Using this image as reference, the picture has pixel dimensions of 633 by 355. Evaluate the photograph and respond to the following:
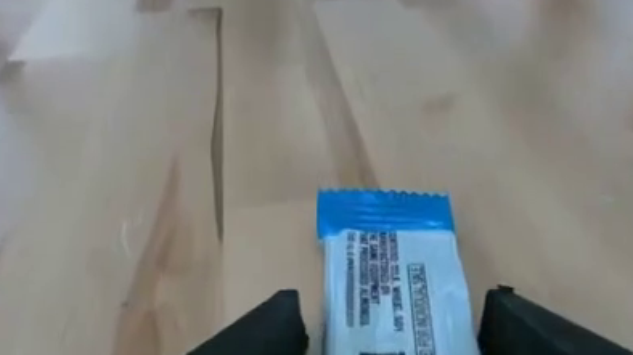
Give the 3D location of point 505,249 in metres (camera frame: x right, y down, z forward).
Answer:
(0.048, 0.018, 0.128)

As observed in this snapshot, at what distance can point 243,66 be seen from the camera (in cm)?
20.8

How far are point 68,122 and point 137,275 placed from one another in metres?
0.076

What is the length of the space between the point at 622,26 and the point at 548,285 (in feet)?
0.588

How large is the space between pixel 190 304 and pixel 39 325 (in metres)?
0.035

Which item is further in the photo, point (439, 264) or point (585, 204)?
point (585, 204)

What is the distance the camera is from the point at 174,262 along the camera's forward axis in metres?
0.128

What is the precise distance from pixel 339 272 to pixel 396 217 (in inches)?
0.88

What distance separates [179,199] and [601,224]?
11.6cm

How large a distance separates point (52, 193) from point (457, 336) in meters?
0.119

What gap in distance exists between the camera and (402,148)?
0.543 ft

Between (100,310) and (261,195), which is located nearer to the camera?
(100,310)

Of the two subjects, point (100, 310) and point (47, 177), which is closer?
point (100, 310)

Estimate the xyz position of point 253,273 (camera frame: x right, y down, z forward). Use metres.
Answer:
(-0.015, 0.023, 0.124)

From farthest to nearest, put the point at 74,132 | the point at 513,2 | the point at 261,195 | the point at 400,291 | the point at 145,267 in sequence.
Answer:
1. the point at 513,2
2. the point at 74,132
3. the point at 261,195
4. the point at 145,267
5. the point at 400,291

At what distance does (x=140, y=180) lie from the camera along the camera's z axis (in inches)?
6.08

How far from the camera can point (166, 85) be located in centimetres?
19.5

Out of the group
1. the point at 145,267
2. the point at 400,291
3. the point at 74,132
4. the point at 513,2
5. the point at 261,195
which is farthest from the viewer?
the point at 513,2

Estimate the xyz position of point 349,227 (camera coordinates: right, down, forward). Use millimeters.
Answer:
(8, 12, 121)

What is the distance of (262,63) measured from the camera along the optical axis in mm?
211

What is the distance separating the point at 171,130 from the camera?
174 mm

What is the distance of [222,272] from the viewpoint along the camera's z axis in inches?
4.91

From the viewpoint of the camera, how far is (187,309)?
0.378ft
